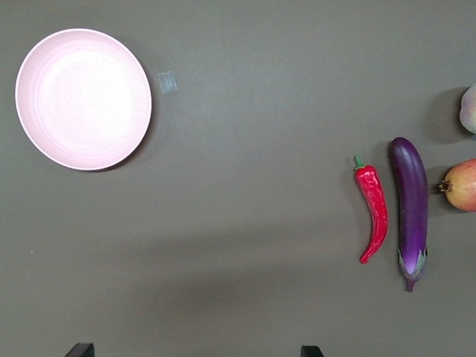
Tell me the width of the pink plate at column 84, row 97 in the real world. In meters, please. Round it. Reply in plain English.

The physical width of the pink plate at column 84, row 97 comes out to 0.20 m.

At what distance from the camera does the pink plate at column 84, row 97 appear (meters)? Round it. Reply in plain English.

Seen from the camera, the pink plate at column 84, row 97 lies at a depth of 0.52 m.

